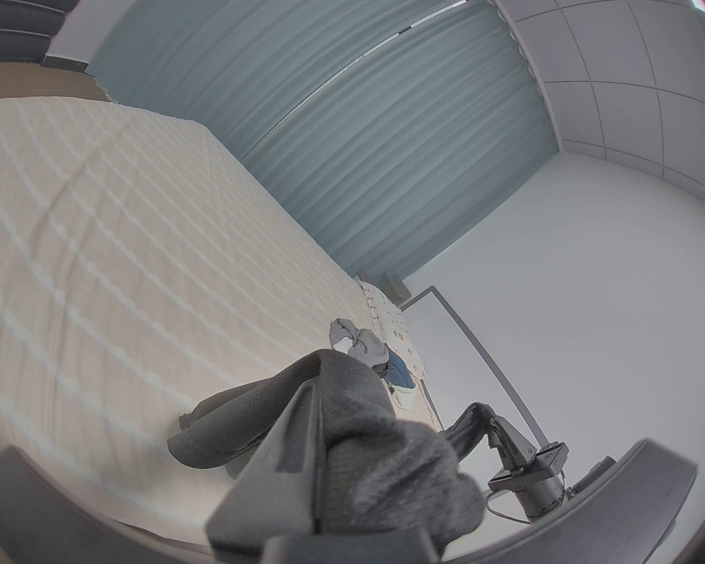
the surface at (436, 175) distance to camera (metres) = 1.69
depth separation the surface at (324, 121) to the surface at (421, 231) (metres) = 0.62
the surface at (404, 405) range from camera (metres) = 0.90
farther-by the surface at (357, 247) vs the surface at (251, 117) (metres) = 0.70
depth to the surface at (533, 256) (metres) = 1.42
the surface at (324, 121) → the surface at (533, 256) length (metres) = 1.74
